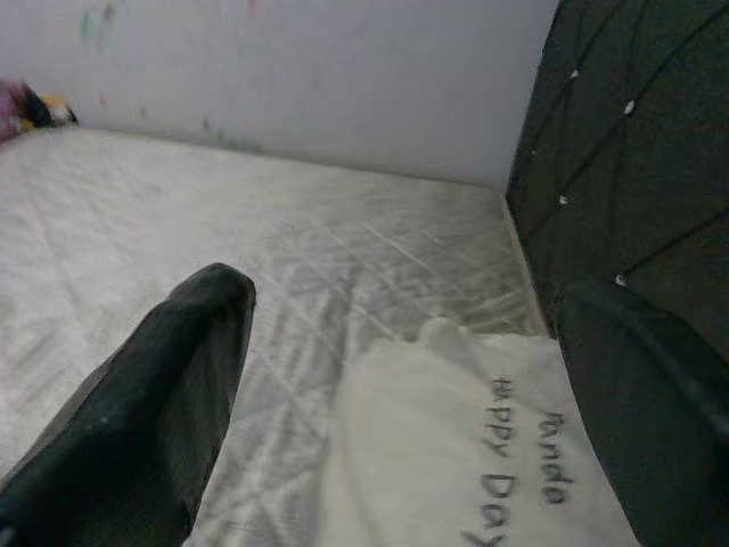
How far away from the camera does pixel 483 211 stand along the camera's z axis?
111.6 cm

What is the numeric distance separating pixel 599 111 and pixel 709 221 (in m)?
0.335

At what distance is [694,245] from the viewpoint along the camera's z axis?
0.434 meters

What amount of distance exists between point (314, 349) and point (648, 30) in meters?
0.607

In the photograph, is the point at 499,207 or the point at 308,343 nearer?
the point at 308,343

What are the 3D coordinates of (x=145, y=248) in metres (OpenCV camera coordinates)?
(-0.405, -0.032, 0.857)

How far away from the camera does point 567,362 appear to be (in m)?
0.100

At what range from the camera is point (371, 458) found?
1.267 feet

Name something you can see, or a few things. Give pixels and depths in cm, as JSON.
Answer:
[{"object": "white pillow", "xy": [455, 457], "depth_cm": 35.4}]

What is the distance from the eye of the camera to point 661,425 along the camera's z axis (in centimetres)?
6.9

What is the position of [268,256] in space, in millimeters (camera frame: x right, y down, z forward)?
(-181, -18, 874)

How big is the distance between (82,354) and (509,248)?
78.6 centimetres

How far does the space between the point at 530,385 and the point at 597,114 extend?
1.557ft

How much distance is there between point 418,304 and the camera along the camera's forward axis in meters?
0.796

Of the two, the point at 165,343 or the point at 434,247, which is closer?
the point at 165,343

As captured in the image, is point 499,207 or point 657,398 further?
point 499,207

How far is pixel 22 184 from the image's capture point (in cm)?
102.3

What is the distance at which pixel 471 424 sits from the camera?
15.05 inches
